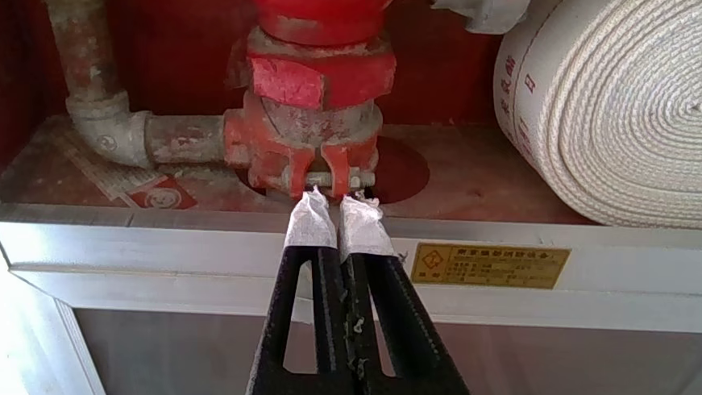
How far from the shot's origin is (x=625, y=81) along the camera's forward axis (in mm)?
310

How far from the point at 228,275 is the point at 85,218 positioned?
3.76 inches

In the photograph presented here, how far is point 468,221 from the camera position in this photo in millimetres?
333

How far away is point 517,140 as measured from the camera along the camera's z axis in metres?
0.370

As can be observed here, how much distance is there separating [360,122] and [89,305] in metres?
0.224

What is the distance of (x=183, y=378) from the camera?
1.323 feet

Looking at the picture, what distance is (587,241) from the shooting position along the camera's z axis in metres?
0.330

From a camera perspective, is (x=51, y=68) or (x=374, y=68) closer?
(x=374, y=68)

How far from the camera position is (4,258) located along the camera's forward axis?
12.53 inches

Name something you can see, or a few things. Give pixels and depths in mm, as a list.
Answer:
- grey elbow pipe (110, 131): 347 mm

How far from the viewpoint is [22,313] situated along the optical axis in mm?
353

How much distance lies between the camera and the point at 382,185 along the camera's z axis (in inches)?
15.00

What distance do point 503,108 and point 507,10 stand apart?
0.098 meters

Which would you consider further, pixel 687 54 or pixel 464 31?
pixel 464 31

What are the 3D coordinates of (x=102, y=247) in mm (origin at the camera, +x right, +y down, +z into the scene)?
(-156, 31, 315)

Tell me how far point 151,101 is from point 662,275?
0.395 m

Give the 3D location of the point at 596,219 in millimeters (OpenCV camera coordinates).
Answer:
(155, 15, 352)
